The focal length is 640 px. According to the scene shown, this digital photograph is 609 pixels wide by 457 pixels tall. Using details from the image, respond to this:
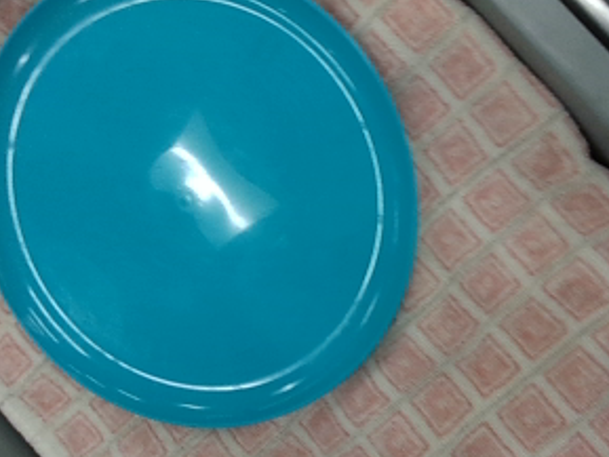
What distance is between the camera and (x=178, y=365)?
0.260m

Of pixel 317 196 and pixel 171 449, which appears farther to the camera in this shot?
pixel 171 449

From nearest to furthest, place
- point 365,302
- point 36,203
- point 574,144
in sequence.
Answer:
point 574,144
point 365,302
point 36,203

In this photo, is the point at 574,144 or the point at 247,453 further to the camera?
the point at 247,453

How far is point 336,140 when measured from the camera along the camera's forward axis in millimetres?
234

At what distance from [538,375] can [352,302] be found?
0.232 ft

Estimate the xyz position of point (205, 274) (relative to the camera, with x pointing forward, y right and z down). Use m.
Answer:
(0.253, -0.039, 0.018)

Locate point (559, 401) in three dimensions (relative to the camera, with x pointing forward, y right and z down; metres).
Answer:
(0.229, 0.090, 0.061)

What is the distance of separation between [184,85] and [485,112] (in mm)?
111

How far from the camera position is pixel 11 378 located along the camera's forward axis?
0.282m

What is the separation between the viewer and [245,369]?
9.99 inches

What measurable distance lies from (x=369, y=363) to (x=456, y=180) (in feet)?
0.249

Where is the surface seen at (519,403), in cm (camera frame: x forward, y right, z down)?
(23.3, 7.7, 6.3)

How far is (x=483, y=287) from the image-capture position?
0.238 m

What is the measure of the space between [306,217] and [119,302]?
0.280 feet

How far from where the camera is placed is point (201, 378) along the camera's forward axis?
0.848ft

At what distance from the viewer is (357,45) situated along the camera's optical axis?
8.69 inches

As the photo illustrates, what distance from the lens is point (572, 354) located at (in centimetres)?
22.7

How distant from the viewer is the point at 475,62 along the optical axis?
0.718ft

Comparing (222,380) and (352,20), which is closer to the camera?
(352,20)

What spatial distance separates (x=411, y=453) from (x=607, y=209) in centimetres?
11.3

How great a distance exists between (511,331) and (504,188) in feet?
0.173

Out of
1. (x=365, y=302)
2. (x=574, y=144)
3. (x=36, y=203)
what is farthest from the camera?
(x=36, y=203)
